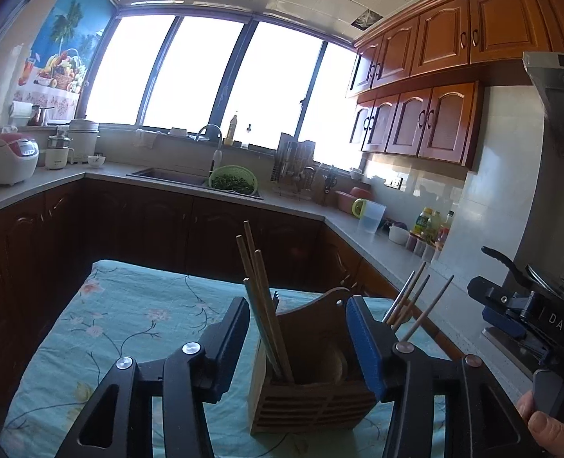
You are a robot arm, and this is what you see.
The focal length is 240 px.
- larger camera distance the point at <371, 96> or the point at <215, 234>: The point at <371, 96>
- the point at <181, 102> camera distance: 5.9 ft
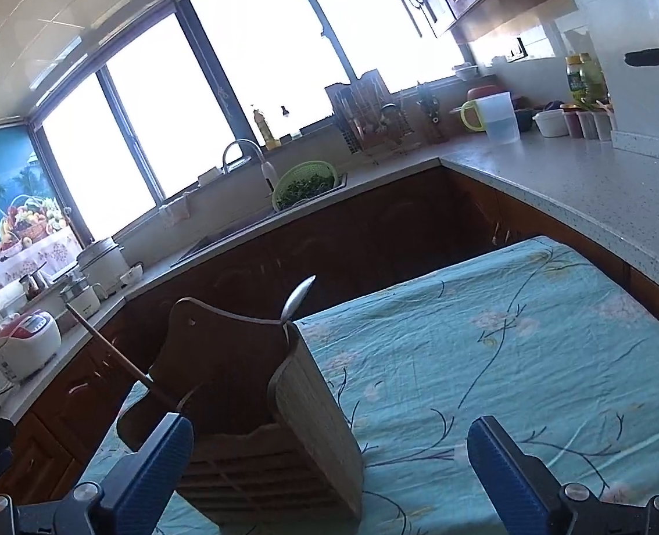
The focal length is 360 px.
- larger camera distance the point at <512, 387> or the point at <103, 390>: The point at <103, 390>
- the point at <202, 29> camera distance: 5.7 ft
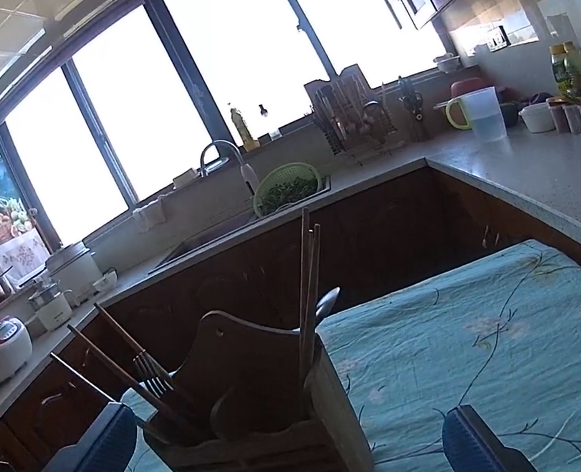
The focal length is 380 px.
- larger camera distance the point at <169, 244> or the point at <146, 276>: The point at <169, 244>
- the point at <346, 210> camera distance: 4.1 ft
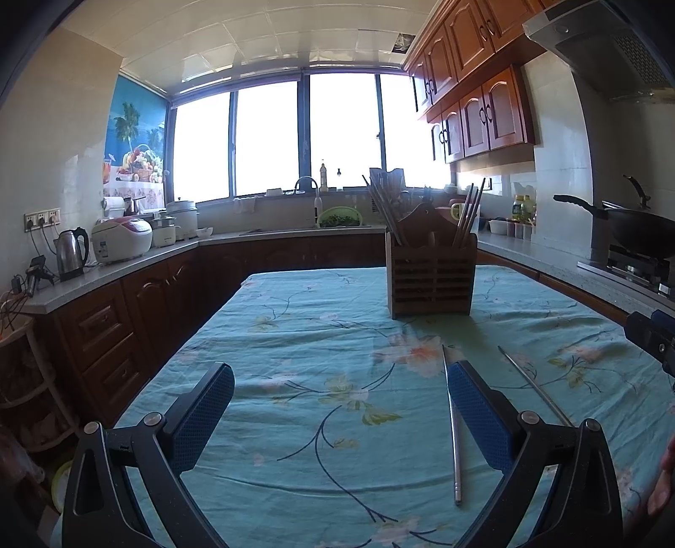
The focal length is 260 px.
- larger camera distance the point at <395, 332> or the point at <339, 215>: The point at <339, 215>
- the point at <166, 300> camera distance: 3.5 ft
